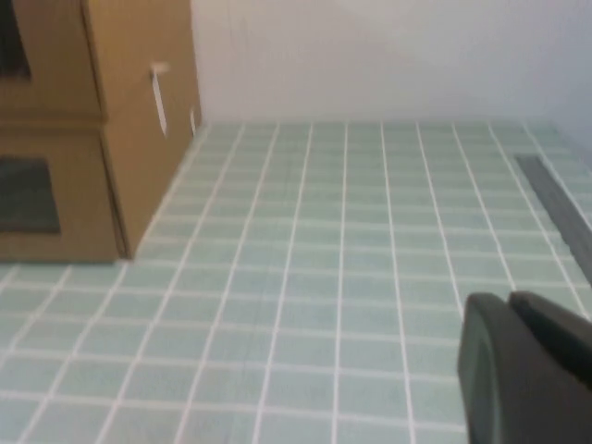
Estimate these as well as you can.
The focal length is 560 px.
Which is at a greater distance from the camera, point x=115, y=378 or point x=520, y=154?
1: point x=115, y=378 2: point x=520, y=154

2

Say the depth of point x=581, y=282.
1: 271 millimetres 2: 491 millimetres

2

Estimate how far point x=581, y=282 lies from point x=520, y=154 in the physical scene.
1: 155 millimetres 2: 275 millimetres 3: 487 millimetres 4: 865 millimetres

2

Identify the one closer to the camera: point x=316, y=244 or point x=361, y=340.
1: point x=361, y=340 2: point x=316, y=244

1

Estimate how far from the lens point x=314, y=369 is.
1: 680 millimetres 2: 402 millimetres

2

